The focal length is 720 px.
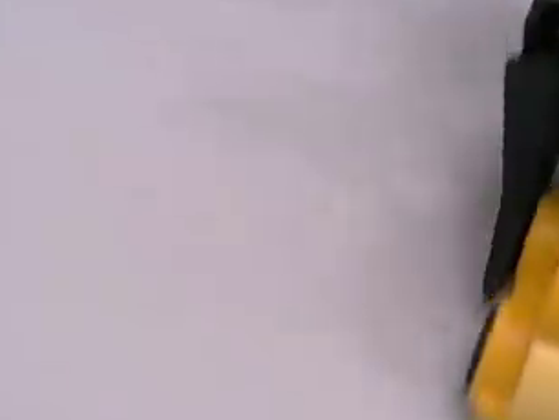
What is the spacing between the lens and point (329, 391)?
232 millimetres

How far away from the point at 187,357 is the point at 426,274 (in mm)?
93

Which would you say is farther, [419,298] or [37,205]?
[37,205]

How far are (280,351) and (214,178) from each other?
0.287 ft

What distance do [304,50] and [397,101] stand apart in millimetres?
58

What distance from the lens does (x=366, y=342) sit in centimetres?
24.4

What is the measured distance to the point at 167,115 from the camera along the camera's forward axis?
1.064 feet

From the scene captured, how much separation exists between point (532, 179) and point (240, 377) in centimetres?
11.5

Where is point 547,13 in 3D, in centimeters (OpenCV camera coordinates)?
(8.8, -6.4, 24.0)

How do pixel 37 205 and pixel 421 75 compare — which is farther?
pixel 421 75

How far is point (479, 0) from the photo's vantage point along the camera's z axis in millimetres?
388

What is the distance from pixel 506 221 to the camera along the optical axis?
0.23 meters

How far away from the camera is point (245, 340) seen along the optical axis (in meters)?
0.24

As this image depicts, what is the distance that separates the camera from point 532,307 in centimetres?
21.1

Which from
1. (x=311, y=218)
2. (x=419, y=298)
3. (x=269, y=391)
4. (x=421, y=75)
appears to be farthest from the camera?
(x=421, y=75)

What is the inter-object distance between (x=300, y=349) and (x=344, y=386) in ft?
0.07

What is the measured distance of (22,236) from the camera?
0.907ft

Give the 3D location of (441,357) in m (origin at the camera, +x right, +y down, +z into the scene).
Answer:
(0.055, 0.050, 0.241)

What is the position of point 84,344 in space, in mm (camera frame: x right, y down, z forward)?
(-67, 47, 243)

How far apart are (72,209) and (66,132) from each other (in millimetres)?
48

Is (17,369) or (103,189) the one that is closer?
(17,369)

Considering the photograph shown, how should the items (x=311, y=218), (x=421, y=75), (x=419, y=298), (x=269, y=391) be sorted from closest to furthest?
(x=269, y=391)
(x=419, y=298)
(x=311, y=218)
(x=421, y=75)

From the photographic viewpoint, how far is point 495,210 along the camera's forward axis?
0.29 m
